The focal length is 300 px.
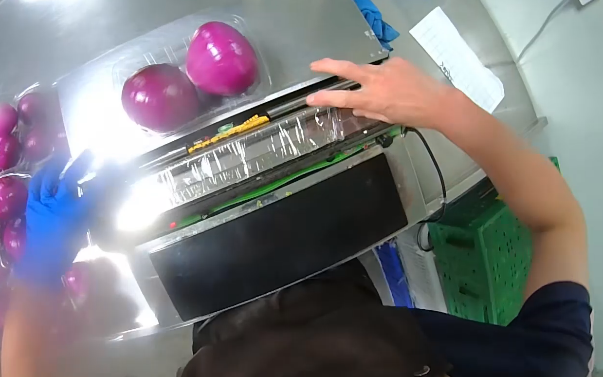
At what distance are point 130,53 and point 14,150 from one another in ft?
1.14

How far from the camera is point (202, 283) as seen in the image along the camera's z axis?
0.42m

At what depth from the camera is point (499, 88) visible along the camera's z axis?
609mm

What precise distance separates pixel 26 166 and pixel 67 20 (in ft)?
1.26

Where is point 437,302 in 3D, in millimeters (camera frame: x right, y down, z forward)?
(469, 387, 892)

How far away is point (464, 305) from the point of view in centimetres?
74.3

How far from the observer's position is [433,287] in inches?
34.73

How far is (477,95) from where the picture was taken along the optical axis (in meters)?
0.61

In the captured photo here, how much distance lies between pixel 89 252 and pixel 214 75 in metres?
0.43

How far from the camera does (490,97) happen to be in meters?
0.61

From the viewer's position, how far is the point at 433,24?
59.5 centimetres

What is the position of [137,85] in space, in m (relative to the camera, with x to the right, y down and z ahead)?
(-0.175, -0.110, 0.275)

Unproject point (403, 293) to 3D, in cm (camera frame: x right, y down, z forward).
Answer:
(43.3, 43.5, 114.8)

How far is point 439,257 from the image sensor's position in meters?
0.81

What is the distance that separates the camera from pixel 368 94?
0.32 m

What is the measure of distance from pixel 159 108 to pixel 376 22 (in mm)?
446

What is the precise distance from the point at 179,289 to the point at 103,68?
0.35 meters
